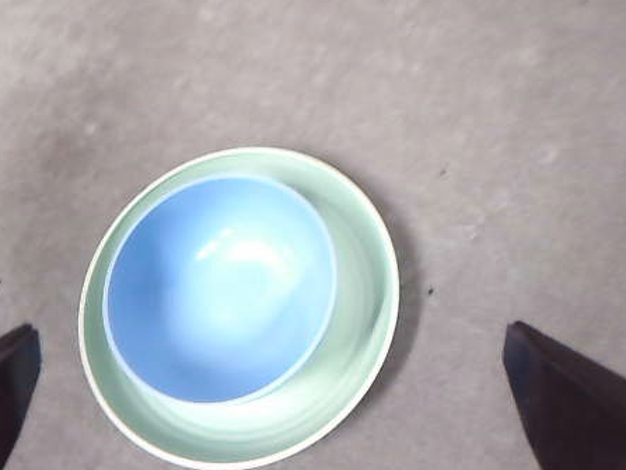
What left-right shift would put the TCP in line with the blue bowl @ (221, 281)? Roughly is fine.
Left: 3 cm.
Give the two-axis move, ignoring depth, that centers the gripper on the green plate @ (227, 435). Roughly is fine.
Left: 3 cm and down: 19 cm.
Along the line the hand is pointing, how far ahead of the fingertips does the blue bowl lie? Roughly is fine.
26 cm.
tcp to the green plate along the approach axis, how far
Roughly is fine.
19 cm.
